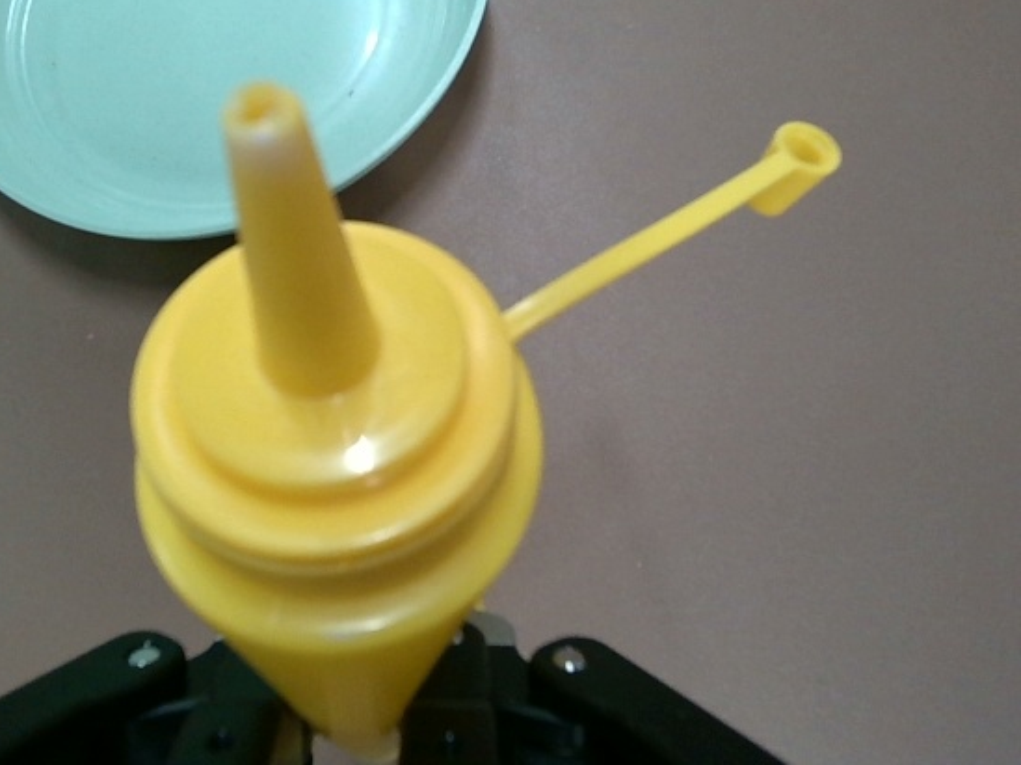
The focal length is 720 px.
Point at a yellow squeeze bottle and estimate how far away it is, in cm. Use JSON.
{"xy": [337, 425], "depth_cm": 6.7}
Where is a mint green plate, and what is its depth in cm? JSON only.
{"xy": [97, 6], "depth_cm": 26.6}
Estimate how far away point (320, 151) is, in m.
0.24
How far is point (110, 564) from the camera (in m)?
0.22
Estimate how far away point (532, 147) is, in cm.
24.3
